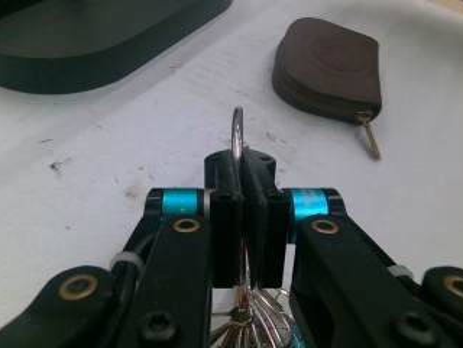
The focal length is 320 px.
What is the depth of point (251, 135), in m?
0.228
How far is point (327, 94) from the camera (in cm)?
23.1
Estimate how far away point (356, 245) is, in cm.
6.7
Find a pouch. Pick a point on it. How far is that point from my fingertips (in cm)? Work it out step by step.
Where the fingertips would meet: pixel (236, 194), depth ≈ 11.4 cm
Pouch: pixel (326, 79), depth ≈ 23.6 cm
Ahead = object depth - fingertip depth = 23.6 - 11.4 = 12.2 cm
Right of the fingertips ≈ 7.8 cm
Down from the fingertips ≈ -7.9 cm
Straight-line distance = sqrt(ahead^2 + right^2 + down^2) = sqrt(12.2^2 + 7.8^2 + (-7.9)^2) = 16.5 cm
